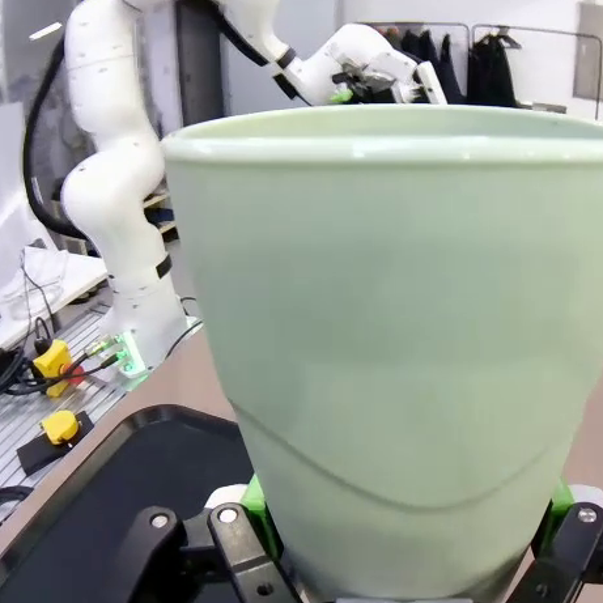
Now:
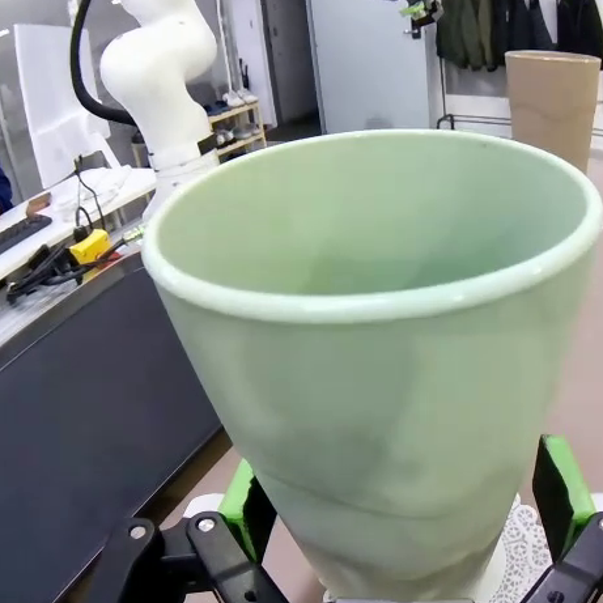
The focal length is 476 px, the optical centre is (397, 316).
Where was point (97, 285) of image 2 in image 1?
[109, 446]
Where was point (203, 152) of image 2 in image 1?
[160, 275]
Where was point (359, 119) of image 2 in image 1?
hidden
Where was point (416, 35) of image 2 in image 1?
hidden
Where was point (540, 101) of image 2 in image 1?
hidden
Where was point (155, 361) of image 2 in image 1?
hidden
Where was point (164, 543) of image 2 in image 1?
on the gripper
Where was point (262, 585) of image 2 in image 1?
on the gripper
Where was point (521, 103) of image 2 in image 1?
hidden
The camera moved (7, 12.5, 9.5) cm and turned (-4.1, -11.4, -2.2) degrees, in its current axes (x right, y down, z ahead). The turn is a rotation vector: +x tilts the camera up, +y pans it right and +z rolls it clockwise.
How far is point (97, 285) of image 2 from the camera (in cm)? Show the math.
Match in image 1: (109, 446)
Lens distortion: too large to triangulate
Estimated depth ≈ 39.4 cm
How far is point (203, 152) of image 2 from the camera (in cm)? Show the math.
Match in image 1: (160, 275)
Lens distortion: too large to triangulate
Estimated depth ≈ 67.5 cm
